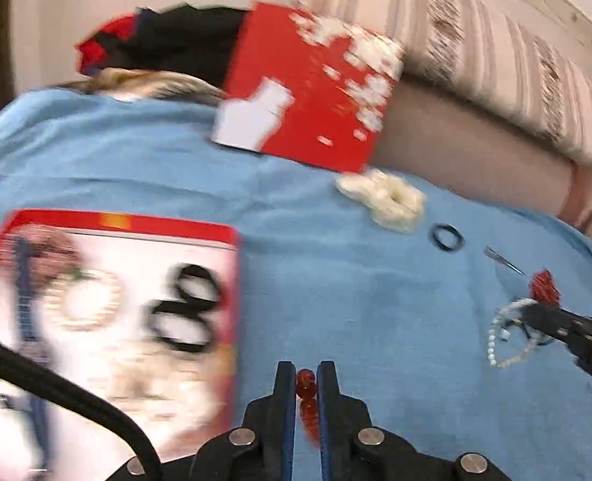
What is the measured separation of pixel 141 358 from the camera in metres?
0.194

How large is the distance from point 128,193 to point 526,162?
0.732 meters

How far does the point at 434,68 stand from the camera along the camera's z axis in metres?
0.468

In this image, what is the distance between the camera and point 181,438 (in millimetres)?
159

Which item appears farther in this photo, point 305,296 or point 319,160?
point 319,160

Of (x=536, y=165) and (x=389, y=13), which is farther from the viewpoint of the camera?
(x=536, y=165)

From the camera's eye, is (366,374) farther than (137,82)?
No

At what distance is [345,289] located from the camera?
1.069ft

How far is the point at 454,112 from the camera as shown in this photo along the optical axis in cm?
54.2

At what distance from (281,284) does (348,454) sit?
24.9 centimetres

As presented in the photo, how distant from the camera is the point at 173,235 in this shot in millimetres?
315

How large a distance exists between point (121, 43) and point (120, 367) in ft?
2.368

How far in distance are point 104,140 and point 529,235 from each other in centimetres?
78.6

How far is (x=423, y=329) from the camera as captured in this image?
31.6 cm

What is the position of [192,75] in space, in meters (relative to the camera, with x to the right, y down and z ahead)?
(-0.196, -0.318, 0.554)

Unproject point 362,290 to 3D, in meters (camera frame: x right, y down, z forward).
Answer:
(0.068, 0.051, 0.331)

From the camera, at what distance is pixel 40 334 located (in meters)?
0.206

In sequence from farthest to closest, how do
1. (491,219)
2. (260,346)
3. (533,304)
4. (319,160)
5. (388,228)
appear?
1. (491,219)
2. (319,160)
3. (388,228)
4. (260,346)
5. (533,304)

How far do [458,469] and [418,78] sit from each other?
1.993 feet

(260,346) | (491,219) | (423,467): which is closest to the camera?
(423,467)

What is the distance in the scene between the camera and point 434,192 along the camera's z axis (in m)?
0.563

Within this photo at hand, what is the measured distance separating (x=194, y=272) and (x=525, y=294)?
0.454 metres

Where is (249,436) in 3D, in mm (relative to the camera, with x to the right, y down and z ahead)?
(-12, 50, 74)
